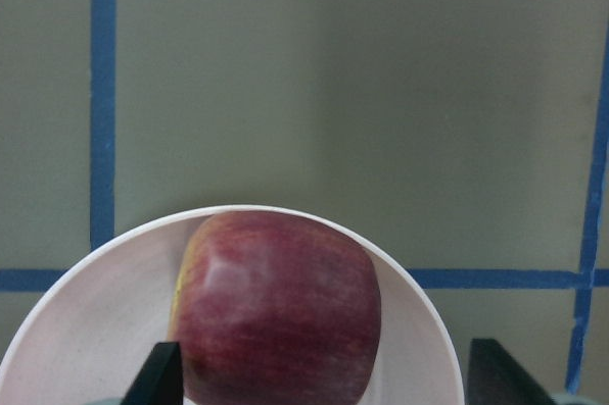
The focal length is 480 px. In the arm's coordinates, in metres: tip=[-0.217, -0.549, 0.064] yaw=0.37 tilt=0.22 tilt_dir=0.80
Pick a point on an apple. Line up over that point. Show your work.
Apple: at (276, 318)
Where the gripper would land: (324, 353)
Offset right in the image ≈ -0.017 m
Offset up in the image ≈ 0.014 m
Image right, in the arm's axes = (cos(yaw), sin(yaw)) = (cos(0.37), sin(0.37)) = (0.932, 0.362)
Image up, in the arm's axes = (-sin(yaw), cos(yaw)) = (-0.362, 0.932)
Move = offset right · image right + offset up · image up = -0.017 · (0.932, 0.362) + 0.014 · (-0.362, 0.932) = (-0.021, 0.007) m
Goal = tip + move = (-0.217, -0.549) + (-0.021, 0.007) = (-0.238, -0.542) m
Length of the move = √((-0.021)² + 0.007²) = 0.022 m
Already lined up (within 0.02 m)? 0.022 ≥ 0.02, so no
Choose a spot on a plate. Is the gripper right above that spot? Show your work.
Plate: at (85, 339)
Where the gripper would land: (324, 353)
Offset right in the image ≈ -0.088 m
Offset up in the image ≈ -0.005 m, after correcting for the viewing angle (in raw pixels, the point is above the landing spot)
Image right, in the arm's axes = (cos(yaw), sin(yaw)) = (cos(0.37), sin(0.37)) = (0.932, 0.362)
Image up, in the arm's axes = (-sin(yaw), cos(yaw)) = (-0.362, 0.932)
Move = offset right · image right + offset up · image up = -0.088 · (0.932, 0.362) + (-0.005) · (-0.362, 0.932) = (-0.080, -0.037) m
Goal = tip + move = (-0.217, -0.549) + (-0.080, -0.037) = (-0.297, -0.586) m
Length of the move = √((-0.080)² + (-0.037)²) = 0.088 m
Lined up (within 0.02 m)? 0.088 ≥ 0.02, so no
